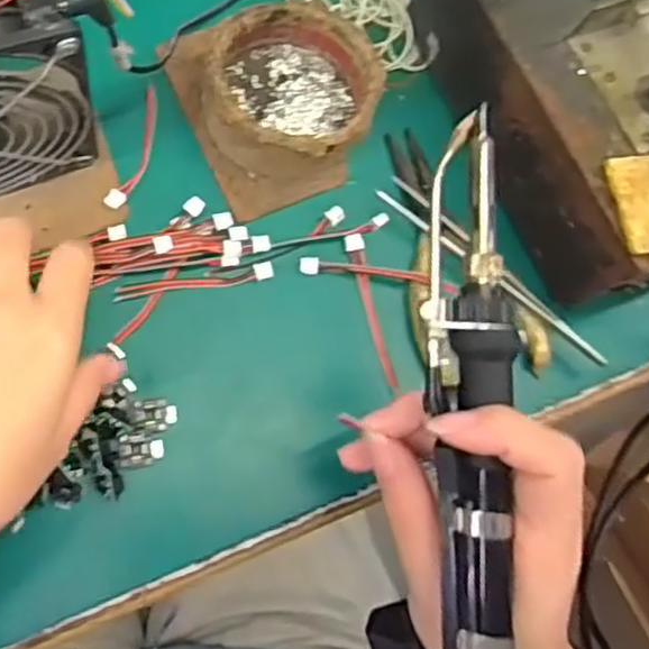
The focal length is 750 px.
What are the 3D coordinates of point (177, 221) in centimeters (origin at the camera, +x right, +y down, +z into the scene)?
(-7.2, -5.1, 35.7)

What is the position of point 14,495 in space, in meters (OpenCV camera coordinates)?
(-0.097, 0.052, 0.231)

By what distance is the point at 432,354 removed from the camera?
277 millimetres

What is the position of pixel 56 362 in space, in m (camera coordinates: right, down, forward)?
(-0.092, 0.012, 0.249)

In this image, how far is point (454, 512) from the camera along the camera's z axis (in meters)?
0.279

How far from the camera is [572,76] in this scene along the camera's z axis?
348 millimetres

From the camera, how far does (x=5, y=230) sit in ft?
0.882

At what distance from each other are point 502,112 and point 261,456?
22.0 cm

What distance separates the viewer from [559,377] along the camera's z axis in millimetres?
407

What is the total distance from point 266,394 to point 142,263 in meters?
0.117

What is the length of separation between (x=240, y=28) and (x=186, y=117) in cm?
5.4

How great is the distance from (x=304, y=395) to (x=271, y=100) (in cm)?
16.2

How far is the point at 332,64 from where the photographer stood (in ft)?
1.293

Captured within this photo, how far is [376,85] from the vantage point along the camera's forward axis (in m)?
0.357

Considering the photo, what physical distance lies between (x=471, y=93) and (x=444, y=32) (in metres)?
0.036

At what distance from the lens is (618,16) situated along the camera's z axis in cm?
34.5

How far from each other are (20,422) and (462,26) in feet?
0.917

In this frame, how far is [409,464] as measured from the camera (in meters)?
0.290
